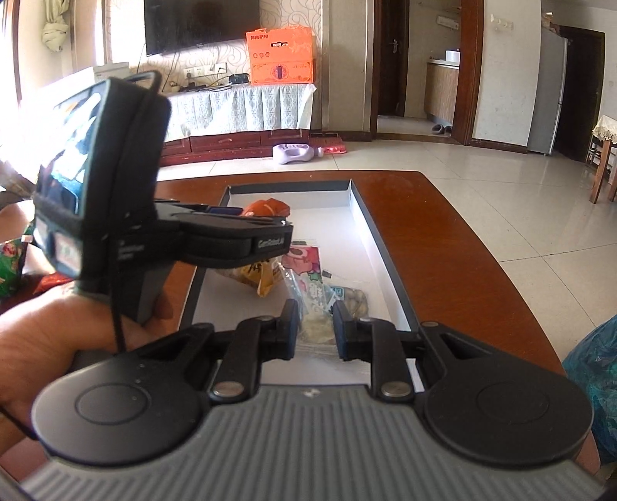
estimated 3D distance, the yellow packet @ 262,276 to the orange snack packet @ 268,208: 6 cm
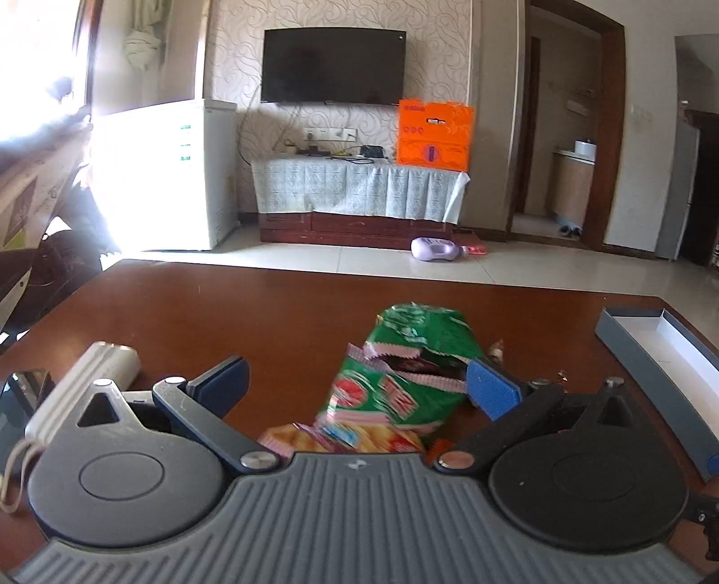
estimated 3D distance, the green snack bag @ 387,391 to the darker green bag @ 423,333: 9 cm
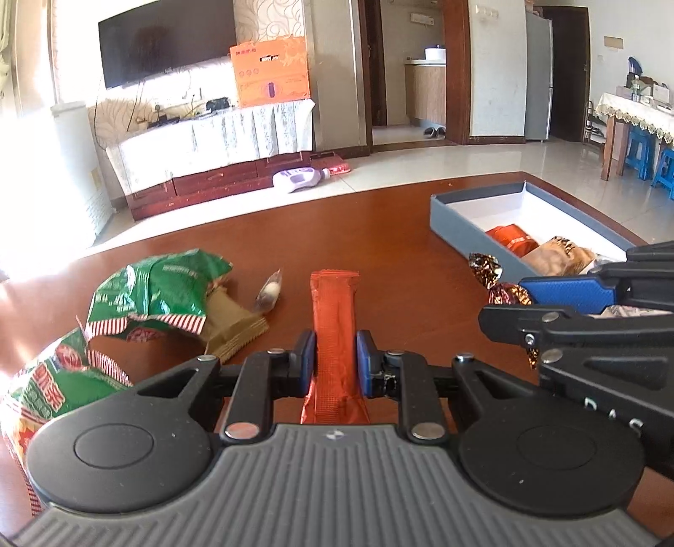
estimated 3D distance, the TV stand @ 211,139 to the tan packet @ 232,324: 165 cm
